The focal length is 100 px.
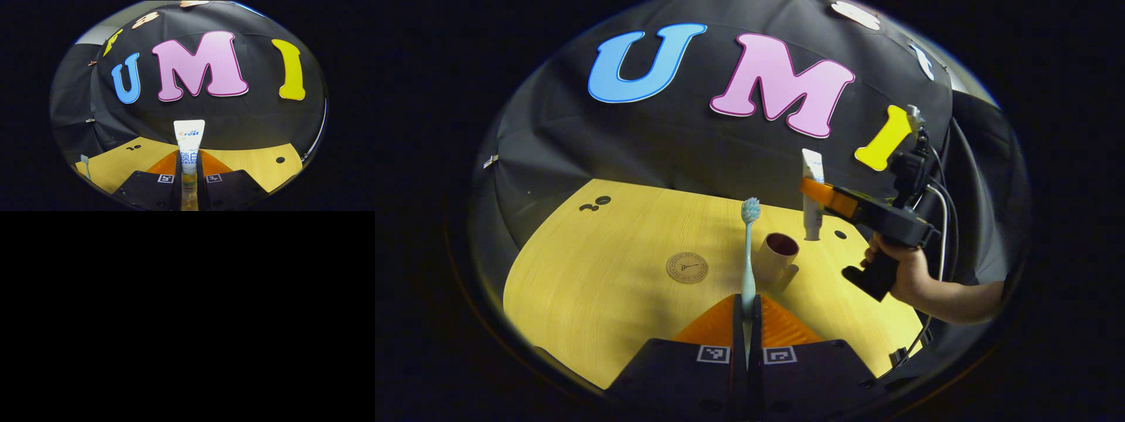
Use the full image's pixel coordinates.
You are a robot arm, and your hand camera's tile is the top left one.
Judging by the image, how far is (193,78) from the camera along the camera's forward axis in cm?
33.0

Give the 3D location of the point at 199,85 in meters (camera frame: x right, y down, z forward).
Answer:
(0.041, -0.093, 0.330)

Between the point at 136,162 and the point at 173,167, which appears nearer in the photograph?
the point at 173,167

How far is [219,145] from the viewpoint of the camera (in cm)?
42.1

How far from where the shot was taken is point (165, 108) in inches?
16.97

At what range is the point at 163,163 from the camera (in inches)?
3.68

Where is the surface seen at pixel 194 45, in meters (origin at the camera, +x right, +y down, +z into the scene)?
(0.027, -0.271, 0.287)

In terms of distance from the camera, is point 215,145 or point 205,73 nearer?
point 205,73

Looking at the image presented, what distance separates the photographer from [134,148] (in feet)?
1.766

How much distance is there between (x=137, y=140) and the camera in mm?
672

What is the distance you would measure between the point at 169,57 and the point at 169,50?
0.141 feet

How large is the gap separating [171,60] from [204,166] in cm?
39.5

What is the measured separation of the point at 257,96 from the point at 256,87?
0.132 feet

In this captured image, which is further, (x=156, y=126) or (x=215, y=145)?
(x=156, y=126)

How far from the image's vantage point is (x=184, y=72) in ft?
1.091

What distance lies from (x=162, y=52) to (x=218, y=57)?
24.0 cm

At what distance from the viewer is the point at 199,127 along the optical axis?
14.7 centimetres
